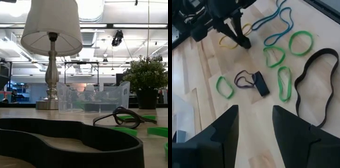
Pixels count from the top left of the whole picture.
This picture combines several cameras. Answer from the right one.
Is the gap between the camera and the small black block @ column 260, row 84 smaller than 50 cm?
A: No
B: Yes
B
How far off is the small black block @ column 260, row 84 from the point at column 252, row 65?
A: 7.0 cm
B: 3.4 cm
A
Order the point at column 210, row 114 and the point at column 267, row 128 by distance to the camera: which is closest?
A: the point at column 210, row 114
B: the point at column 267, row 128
B
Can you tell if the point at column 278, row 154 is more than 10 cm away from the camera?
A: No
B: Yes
B
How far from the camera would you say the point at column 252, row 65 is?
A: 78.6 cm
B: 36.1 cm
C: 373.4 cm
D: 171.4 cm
B
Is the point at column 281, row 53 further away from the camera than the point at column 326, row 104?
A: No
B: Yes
B
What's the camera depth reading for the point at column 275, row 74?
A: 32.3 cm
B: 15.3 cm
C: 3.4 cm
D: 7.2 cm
A
